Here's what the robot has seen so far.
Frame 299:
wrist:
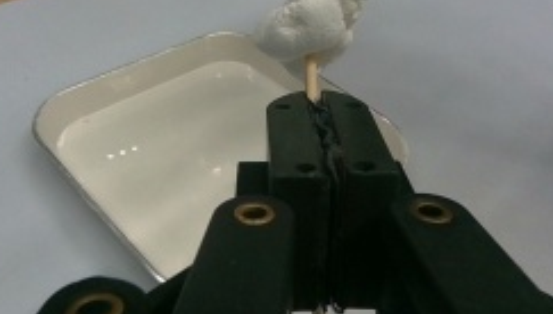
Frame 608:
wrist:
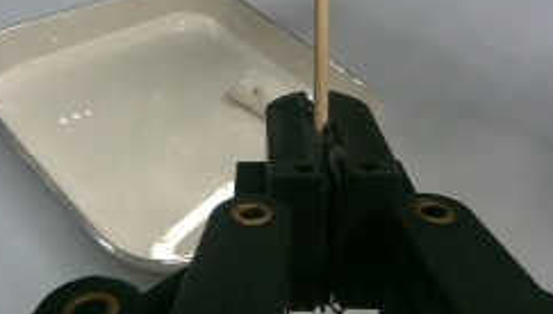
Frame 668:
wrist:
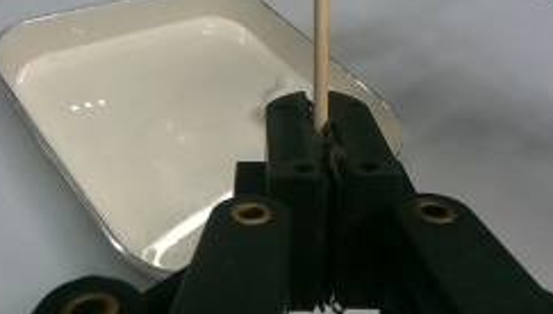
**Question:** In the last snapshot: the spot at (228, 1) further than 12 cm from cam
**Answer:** yes

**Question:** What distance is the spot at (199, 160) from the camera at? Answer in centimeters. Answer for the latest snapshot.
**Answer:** about 21.5 cm

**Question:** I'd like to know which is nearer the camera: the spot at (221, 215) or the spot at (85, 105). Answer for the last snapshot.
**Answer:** the spot at (221, 215)

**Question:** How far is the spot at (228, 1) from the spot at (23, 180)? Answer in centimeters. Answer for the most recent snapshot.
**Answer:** about 15.7 cm

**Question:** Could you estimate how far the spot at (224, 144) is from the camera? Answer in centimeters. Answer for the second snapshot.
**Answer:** about 22.6 cm

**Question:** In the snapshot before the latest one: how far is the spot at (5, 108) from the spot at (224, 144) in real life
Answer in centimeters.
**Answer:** about 9.8 cm

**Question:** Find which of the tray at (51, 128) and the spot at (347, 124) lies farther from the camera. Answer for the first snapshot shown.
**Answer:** the tray at (51, 128)

